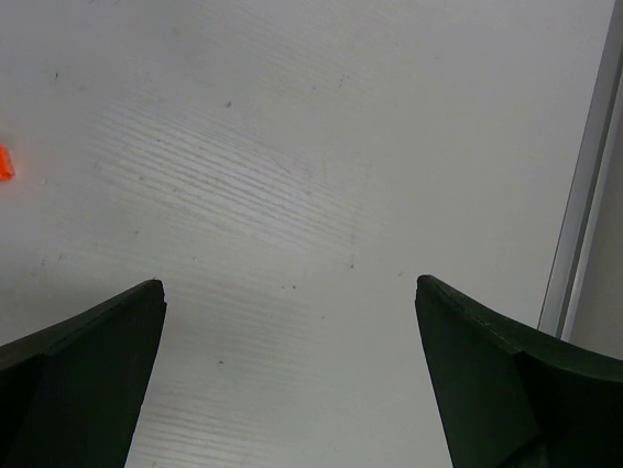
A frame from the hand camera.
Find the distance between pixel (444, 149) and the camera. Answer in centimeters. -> About 31.0 cm.
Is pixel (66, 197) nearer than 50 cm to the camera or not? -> yes
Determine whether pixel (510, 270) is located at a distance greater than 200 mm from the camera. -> yes
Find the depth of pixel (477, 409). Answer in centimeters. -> 9.8 cm from the camera.
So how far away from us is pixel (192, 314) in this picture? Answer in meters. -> Its depth is about 0.241 m.
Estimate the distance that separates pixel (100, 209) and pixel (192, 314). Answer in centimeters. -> roughly 7.4 cm
